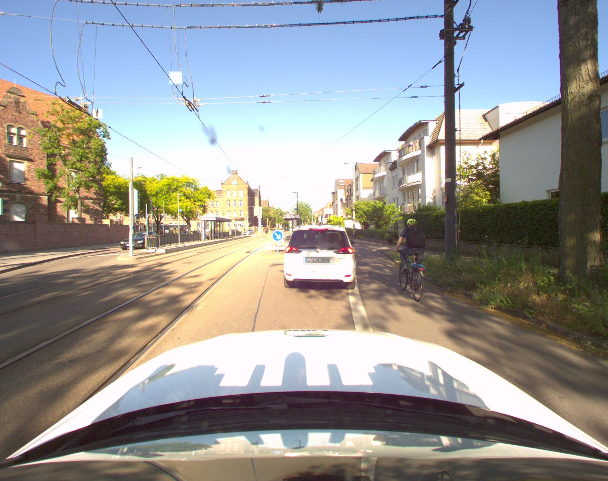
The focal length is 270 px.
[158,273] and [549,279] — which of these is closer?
[549,279]

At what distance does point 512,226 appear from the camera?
993cm

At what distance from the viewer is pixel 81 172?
30.1m

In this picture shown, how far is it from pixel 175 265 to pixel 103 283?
3.95m

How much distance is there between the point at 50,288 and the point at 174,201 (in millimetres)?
48647

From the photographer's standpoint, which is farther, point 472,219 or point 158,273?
point 472,219

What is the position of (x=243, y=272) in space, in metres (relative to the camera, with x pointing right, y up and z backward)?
(-2.14, -1.11, -9.57)

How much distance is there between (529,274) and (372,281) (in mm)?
3656

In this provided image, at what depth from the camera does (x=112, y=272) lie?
1022cm

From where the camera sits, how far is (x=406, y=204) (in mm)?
27106

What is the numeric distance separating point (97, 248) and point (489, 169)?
105ft

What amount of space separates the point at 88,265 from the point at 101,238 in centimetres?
1990

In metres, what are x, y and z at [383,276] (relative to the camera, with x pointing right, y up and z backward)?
(2.54, -1.12, -8.77)

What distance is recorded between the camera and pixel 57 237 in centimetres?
2210

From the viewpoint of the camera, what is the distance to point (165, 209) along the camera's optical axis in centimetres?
4949

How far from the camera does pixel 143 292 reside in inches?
269

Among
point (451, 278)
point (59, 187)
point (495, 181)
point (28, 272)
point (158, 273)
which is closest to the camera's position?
point (451, 278)

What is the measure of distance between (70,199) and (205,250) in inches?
901

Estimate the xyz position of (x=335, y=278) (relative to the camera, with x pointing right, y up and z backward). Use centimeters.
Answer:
(73, -86, -634)

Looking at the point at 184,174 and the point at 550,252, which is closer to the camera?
the point at 550,252

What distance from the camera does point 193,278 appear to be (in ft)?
28.5

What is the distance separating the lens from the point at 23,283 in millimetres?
8274

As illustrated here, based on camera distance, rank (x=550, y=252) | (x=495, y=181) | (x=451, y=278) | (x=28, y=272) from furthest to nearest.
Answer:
(x=495, y=181), (x=28, y=272), (x=451, y=278), (x=550, y=252)
